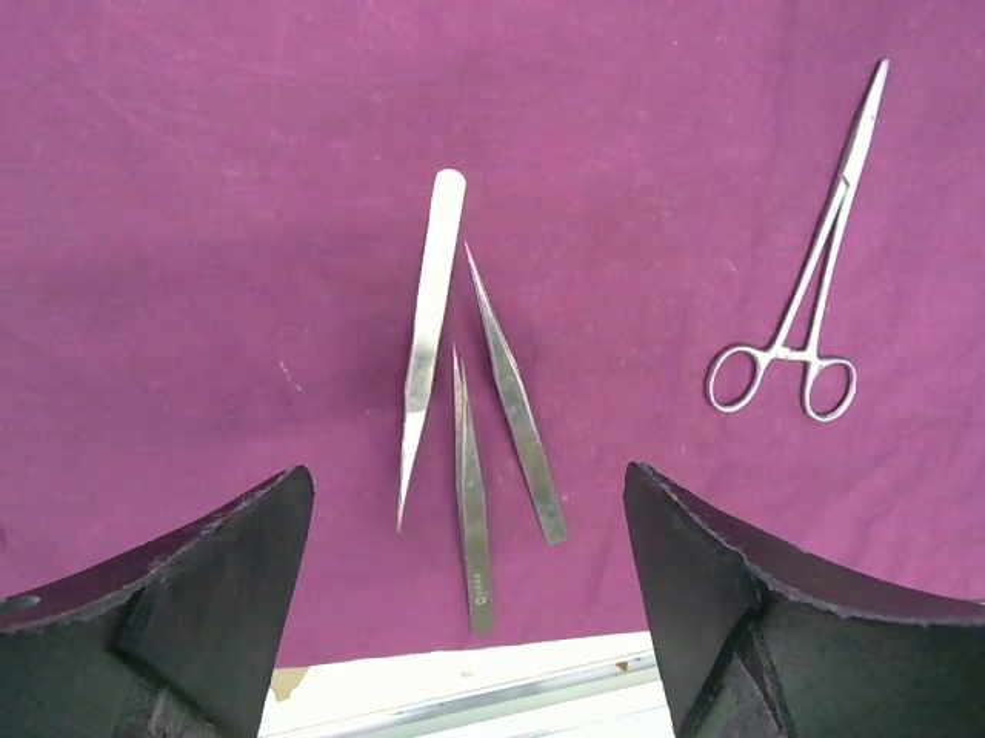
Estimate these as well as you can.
In the gripper's forward direction, the gap from the tips to the purple cloth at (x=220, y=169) measures 0.095 m.
To bring the tool in line with the purple cloth, nudge it left.
